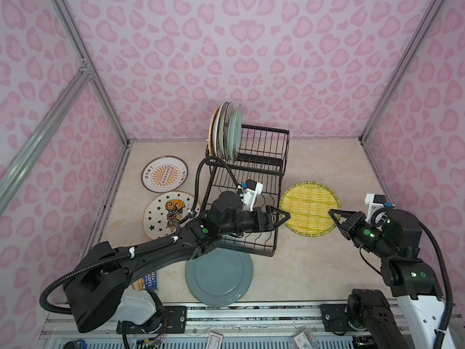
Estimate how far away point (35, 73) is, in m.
0.723
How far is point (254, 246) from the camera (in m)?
0.871
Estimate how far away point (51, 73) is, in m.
0.785
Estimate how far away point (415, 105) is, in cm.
93.9
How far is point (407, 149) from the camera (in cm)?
98.6
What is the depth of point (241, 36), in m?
0.898
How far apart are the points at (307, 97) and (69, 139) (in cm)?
94.3
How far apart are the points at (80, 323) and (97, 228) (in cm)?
63.1
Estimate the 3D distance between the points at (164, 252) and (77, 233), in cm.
59.2
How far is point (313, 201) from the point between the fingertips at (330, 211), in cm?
5.9
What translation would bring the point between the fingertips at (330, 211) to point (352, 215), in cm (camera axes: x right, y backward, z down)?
3.2, 6.5, -0.3
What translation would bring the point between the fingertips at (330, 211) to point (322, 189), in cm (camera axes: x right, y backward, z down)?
-1.0, -4.0, -6.1
